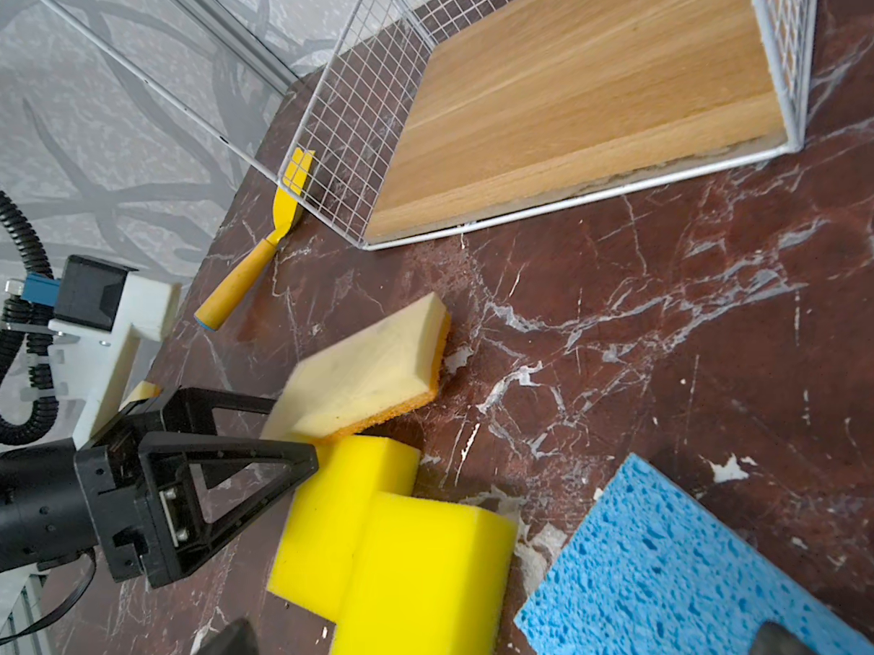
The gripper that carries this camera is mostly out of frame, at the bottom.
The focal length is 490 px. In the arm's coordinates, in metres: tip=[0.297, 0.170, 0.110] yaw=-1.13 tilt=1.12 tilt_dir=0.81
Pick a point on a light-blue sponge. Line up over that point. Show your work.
Light-blue sponge: pixel (669, 617)
Where the gripper would land: (656, 651)
Offset right in the image ≈ 0.006 m
Offset up in the image ≈ 0.010 m
Image right, in the arm's axes = (cos(yaw), sin(yaw)) = (cos(-1.13), sin(-1.13)) = (0.427, -0.904)
Image up, in the arm's axes = (-sin(yaw), cos(yaw)) = (0.904, 0.427)
Move = offset right × image right + offset up × image up = 0.006 × (0.427, -0.904) + 0.010 × (0.904, 0.427) = (0.012, -0.001) m
New position = tip + move = (0.297, 0.170) + (0.012, -0.001) = (0.309, 0.169) m
Length of the move = √(0.012² + (-0.001)²) = 0.012 m
Lined up already (within 0.02 m)? 0.012 < 0.02, so yes
